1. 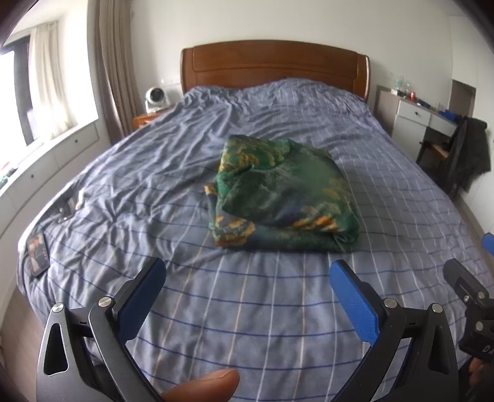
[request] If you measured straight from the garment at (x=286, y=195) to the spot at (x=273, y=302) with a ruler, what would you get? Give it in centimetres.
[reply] 16.0 centimeters.
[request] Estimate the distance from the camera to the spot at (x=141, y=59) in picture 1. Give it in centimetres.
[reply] 155.6 centimeters.
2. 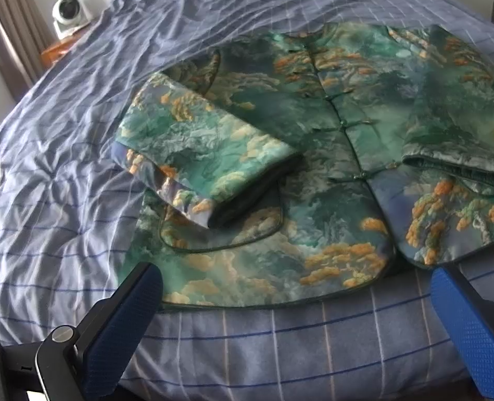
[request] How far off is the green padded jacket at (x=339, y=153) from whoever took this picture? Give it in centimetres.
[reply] 38.6 centimeters.
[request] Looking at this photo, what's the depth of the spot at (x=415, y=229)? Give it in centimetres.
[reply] 28.4 centimeters.
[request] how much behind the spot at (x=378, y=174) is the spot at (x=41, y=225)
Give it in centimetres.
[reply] 13.7 centimeters.
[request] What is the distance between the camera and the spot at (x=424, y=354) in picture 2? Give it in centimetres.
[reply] 25.6 centimeters.
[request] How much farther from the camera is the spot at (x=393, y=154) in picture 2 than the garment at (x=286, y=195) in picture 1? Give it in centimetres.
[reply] 5.3 centimeters.
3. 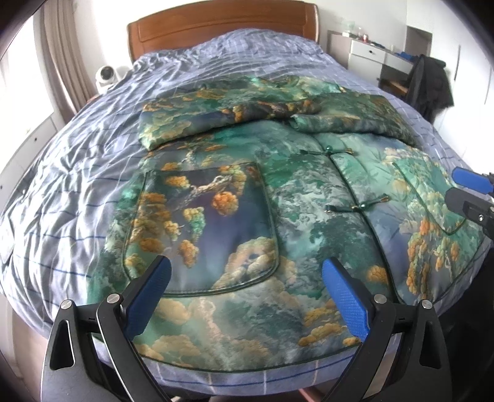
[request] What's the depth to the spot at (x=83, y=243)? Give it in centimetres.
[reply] 18.5 centimeters.
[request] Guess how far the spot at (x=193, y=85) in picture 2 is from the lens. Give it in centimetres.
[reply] 56.2 centimeters.
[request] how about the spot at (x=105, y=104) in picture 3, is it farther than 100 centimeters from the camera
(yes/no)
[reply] No.
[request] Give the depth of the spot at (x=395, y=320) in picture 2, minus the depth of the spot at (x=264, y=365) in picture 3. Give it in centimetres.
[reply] 17.4 centimeters.
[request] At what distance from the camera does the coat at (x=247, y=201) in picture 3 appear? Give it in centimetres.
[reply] 18.3 centimeters.
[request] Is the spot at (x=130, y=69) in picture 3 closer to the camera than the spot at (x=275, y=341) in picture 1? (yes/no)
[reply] No.
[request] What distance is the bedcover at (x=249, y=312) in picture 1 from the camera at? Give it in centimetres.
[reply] 23.8 centimeters.
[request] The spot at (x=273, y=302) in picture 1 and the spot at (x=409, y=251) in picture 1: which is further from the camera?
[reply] The spot at (x=409, y=251) in picture 1.
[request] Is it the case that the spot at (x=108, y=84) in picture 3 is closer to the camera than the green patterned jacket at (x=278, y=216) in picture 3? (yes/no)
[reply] No.
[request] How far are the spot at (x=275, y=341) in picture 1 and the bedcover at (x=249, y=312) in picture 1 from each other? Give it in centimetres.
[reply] 5.5 centimeters.
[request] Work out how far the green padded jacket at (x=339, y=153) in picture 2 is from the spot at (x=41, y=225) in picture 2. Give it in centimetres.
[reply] 49.2 centimeters.
